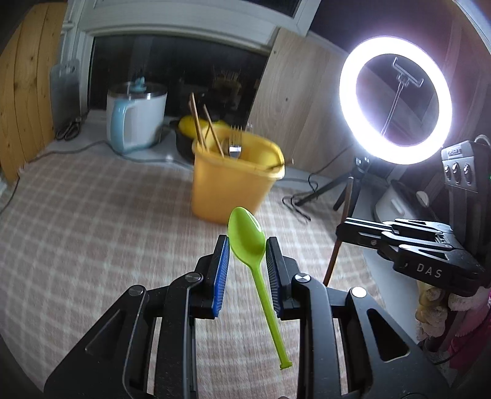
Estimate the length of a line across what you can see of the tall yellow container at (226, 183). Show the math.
Actual span: about 13.0 cm
Opposite edges: (193, 177), (280, 178)
Span in the image = sqrt((280 - 193)^2 + (178 - 177)^2) = 87 px
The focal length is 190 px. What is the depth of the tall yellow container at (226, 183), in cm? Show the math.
Distance from the camera = focal length * actual span / span in the image = 190 * 13.0 / 87 = 28.4 cm
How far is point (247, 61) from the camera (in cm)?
48.2
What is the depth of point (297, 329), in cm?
22.8
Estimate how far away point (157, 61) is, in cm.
43.7
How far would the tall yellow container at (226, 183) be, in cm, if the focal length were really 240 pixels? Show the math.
Distance from the camera = focal length * actual span / span in the image = 240 * 13.0 / 87 = 35.9 cm
